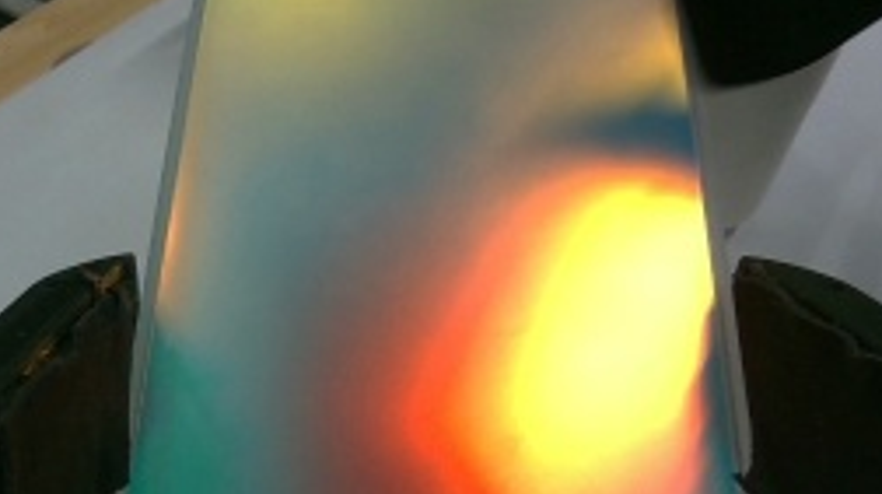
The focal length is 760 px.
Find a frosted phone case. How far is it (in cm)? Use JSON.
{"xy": [435, 394], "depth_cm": 8.6}
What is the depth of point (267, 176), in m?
0.094
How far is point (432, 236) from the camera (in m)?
0.091
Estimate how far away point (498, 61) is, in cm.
9.9
